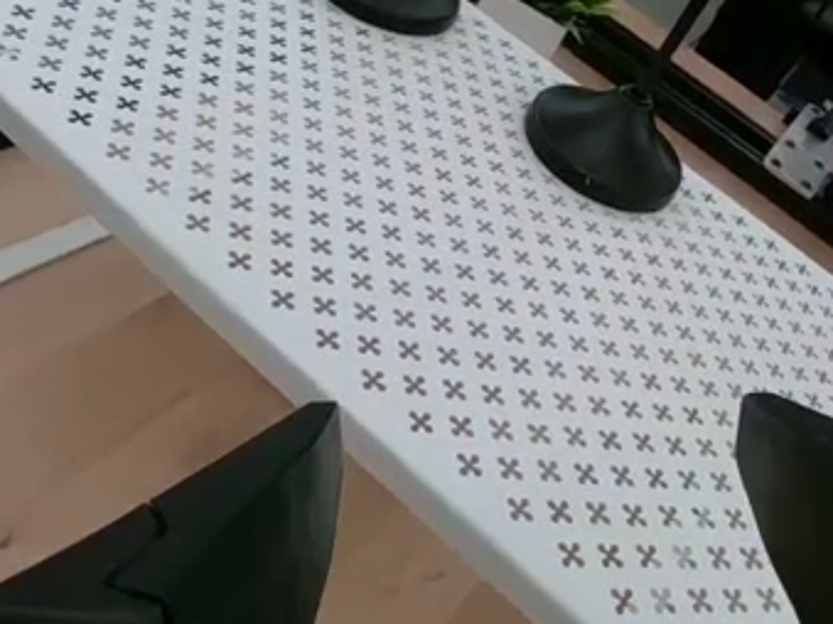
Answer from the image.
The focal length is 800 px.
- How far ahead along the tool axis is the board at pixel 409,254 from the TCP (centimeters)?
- Approx. 13 centimeters.
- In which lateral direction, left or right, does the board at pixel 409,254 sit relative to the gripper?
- Going by the photo, left.
